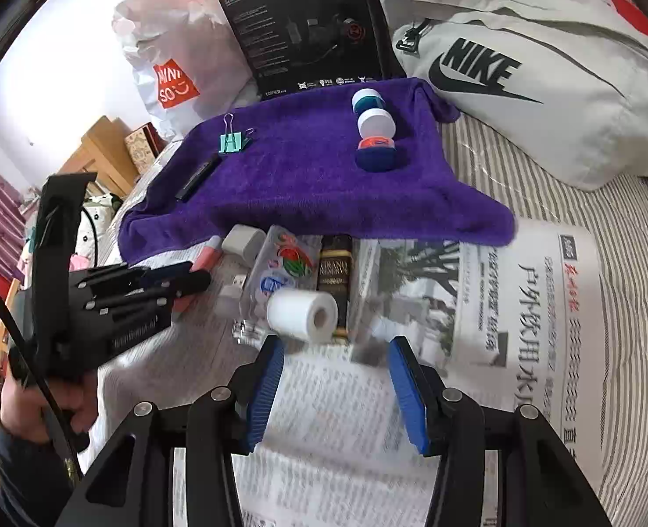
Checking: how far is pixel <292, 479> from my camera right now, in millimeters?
115 mm

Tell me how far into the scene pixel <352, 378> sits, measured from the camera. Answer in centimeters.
14.9 cm

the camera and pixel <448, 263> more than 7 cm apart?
Yes

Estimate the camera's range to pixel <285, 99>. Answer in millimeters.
309 mm

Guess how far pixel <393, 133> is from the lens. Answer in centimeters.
23.7 cm

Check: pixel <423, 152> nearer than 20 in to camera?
Yes

